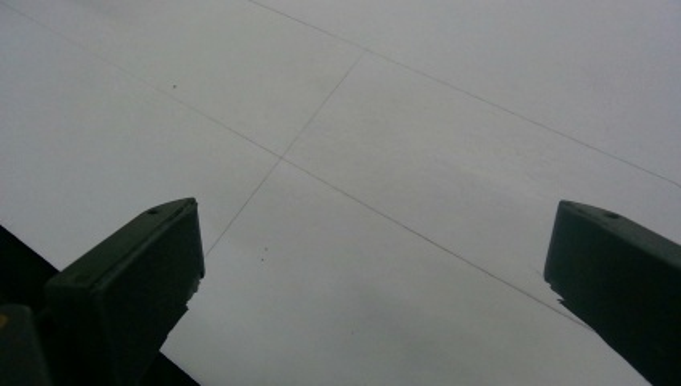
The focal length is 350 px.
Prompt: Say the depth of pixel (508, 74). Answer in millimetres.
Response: 214 mm

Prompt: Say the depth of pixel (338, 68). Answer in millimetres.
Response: 221 mm

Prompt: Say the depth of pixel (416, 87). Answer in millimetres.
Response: 213 mm

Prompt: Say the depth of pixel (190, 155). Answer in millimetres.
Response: 199 mm

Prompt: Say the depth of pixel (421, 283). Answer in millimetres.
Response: 167 mm

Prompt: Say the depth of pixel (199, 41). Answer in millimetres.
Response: 234 mm

